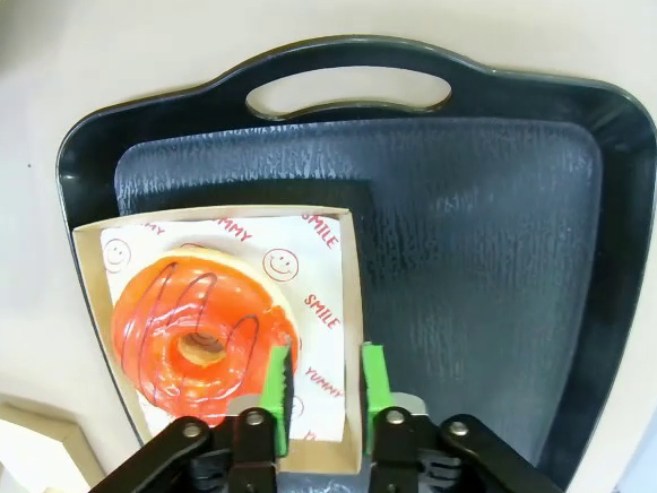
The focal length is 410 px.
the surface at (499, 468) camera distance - 3.0 in.
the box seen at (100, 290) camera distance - 7.3 in.
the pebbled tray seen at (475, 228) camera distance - 7.3 in.
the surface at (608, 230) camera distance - 6.9 in.
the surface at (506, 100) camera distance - 6.1 in.
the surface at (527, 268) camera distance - 7.5 in.
